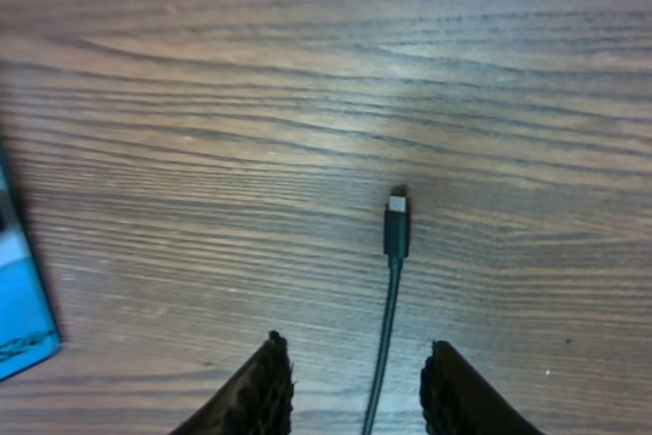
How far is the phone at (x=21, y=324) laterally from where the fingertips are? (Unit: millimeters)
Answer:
185 mm left
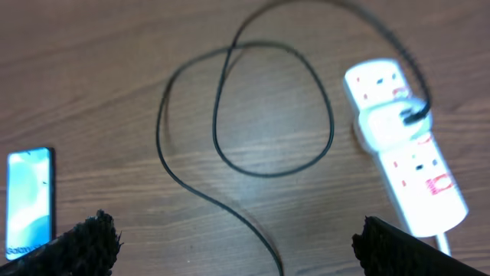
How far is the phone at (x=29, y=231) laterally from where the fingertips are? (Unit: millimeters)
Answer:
311 mm left
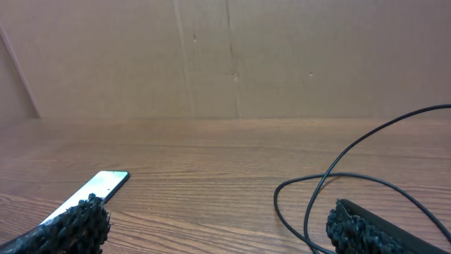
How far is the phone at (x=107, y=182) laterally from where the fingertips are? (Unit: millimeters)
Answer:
223 mm left
